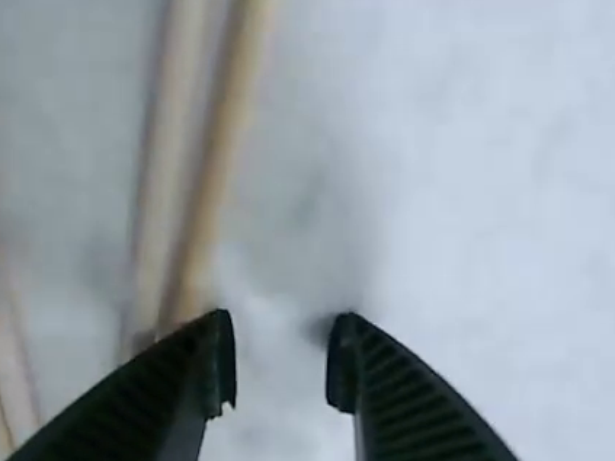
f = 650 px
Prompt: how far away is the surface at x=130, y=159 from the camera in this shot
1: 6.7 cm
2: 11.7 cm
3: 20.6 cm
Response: 2: 11.7 cm

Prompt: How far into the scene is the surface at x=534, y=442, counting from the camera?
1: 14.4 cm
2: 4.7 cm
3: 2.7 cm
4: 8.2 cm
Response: 1: 14.4 cm

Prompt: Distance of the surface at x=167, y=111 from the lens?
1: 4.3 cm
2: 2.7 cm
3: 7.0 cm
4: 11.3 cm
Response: 4: 11.3 cm

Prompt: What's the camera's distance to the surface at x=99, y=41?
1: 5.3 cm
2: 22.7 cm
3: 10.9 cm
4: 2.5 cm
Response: 3: 10.9 cm

